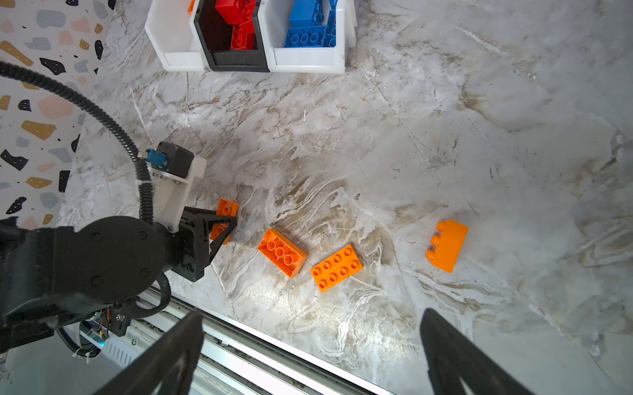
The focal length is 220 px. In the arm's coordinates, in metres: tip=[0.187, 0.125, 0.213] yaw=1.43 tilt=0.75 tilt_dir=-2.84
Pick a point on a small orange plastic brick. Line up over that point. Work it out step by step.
Small orange plastic brick: at (442, 258)
Where the gripper would land: (368, 269)
Error right in the image ≈ 0.079 m
Error up in the image ≈ 0.016 m
Image right, in the arm's axes = (cos(yaw), sin(yaw)) = (cos(1.43), sin(1.43)) = (0.140, 0.990)
Image up, in the arm's axes = (-sin(yaw), cos(yaw)) = (-0.990, 0.140)
Move = error right × image right + error up × image up = 0.079 × (0.140, 0.990) + 0.016 × (-0.990, 0.140) = (-0.005, 0.080) m
Target = tip + move = (0.187, 0.125) + (-0.005, 0.080) = (0.182, 0.205) m
Distance to move = √((-0.005)² + 0.080²) = 0.080 m
Lined up already (within 0.02 m)? 0.080 ≥ 0.02, so no
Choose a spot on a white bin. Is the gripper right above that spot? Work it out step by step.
White bin: at (284, 59)
Where the gripper would land: (368, 269)
Error right in the image ≈ -0.099 m
Error up in the image ≈ 0.275 m
Image right, in the arm's axes = (cos(yaw), sin(yaw)) = (cos(1.43), sin(1.43)) = (0.140, 0.990)
Image up, in the arm's axes = (-sin(yaw), cos(yaw)) = (-0.990, 0.140)
Move = error right × image right + error up × image up = -0.099 × (0.140, 0.990) + 0.275 × (-0.990, 0.140) = (-0.286, -0.060) m
Target = tip + move = (0.187, 0.125) + (-0.286, -0.060) = (-0.099, 0.065) m
Distance to move = √((-0.286)² + (-0.060)²) = 0.292 m
Lined up (within 0.02 m)? 0.292 ≥ 0.02, so no
